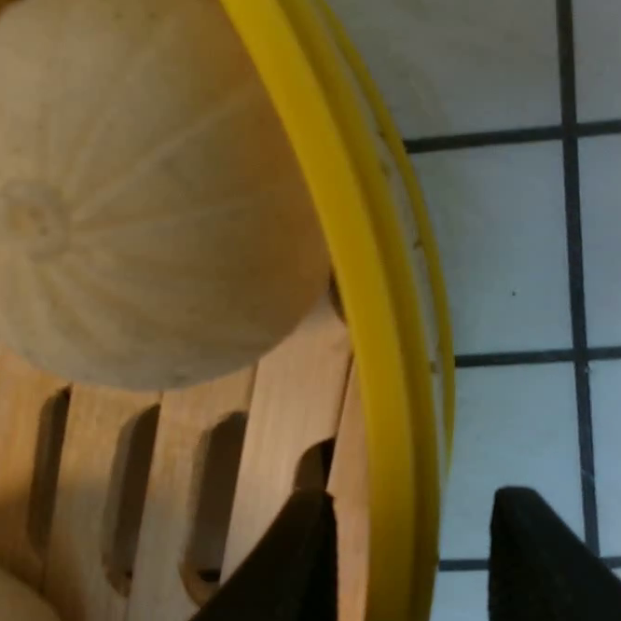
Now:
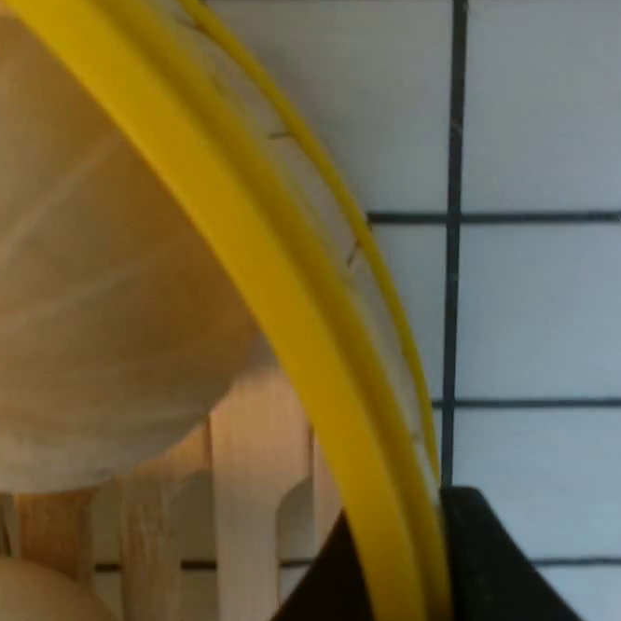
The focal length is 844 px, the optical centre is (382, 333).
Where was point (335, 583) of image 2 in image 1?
on the gripper
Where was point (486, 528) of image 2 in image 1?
on the gripper
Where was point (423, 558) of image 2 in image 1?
on the gripper
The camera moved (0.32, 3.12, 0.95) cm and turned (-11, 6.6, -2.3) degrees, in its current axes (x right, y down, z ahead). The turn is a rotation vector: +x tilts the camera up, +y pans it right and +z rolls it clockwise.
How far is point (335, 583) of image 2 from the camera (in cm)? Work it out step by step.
Match in image 1: it moves with the camera, so can't triangulate
Depth by eye ≈ 8.8 cm
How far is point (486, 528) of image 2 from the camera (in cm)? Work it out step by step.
Match in image 1: it moves with the camera, so can't triangulate
Depth by eye ≈ 10.1 cm
